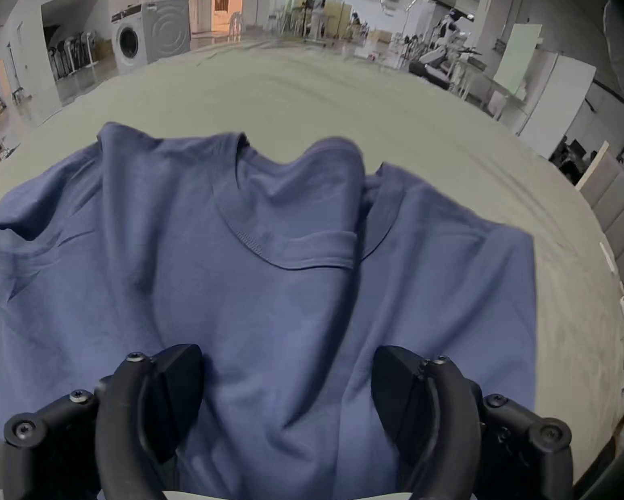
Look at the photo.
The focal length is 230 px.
### Give me the direct distance from the spot at (x=98, y=355) to the spot at (x=370, y=291). Give it in inches. Answer in a sentence.
The spot at (x=98, y=355) and the spot at (x=370, y=291) are 8.0 inches apart.

### Give me the direct distance from the spot at (x=208, y=228) to the spot at (x=257, y=274). Give it in inches. Answer in a sentence.
The spot at (x=208, y=228) and the spot at (x=257, y=274) are 2.1 inches apart.

### Give me the direct distance from the spot at (x=186, y=281) to the spot at (x=218, y=318). Give it in inches. Answer in a sentence.
The spot at (x=186, y=281) and the spot at (x=218, y=318) are 1.4 inches apart.

### Depth estimate for the spot at (x=98, y=355), please. Give it in inches. Answer in a sentence.
Seen from the camera, the spot at (x=98, y=355) lies at a depth of 4.0 inches.

### I need to know if the spot at (x=218, y=318) is closer than 8 inches to the camera.
Yes.

### Range to the spot at (x=352, y=48)? Give it in inches. Answer in a sentence.
The z-distance from the camera to the spot at (x=352, y=48) is 141.9 inches.

### What's the depth to the spot at (x=186, y=281)? Give it in inches. Answer in a sentence.
Relative to the camera, the spot at (x=186, y=281) sits at a depth of 5.6 inches.

### Can you tell how far the spot at (x=257, y=274) is from the camera? Give it in inches. Answer in a sentence.
The spot at (x=257, y=274) has a depth from the camera of 5.9 inches.

